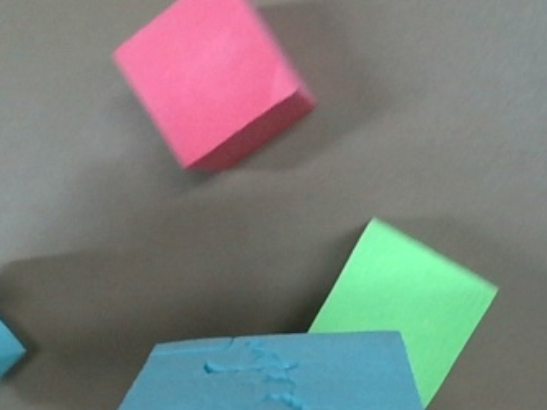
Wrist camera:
The distance from the camera to the surface at 330,178 is 32.6 centimeters.
Of the surface at 23,312 and the surface at 395,120, nearest the camera position is the surface at 395,120.
The depth at the surface at 72,335 is 36.1 centimeters.
The range from the camera to the surface at 12,155 is 36.5 centimeters.
Relative to the camera, the surface at 201,115 sits at a depth of 27.8 centimeters.
By my estimate, the surface at 222,191 is 33.9 centimeters from the camera.
Straight-line distance, the surface at 395,120 to the surface at 201,115: 10.0 centimeters.
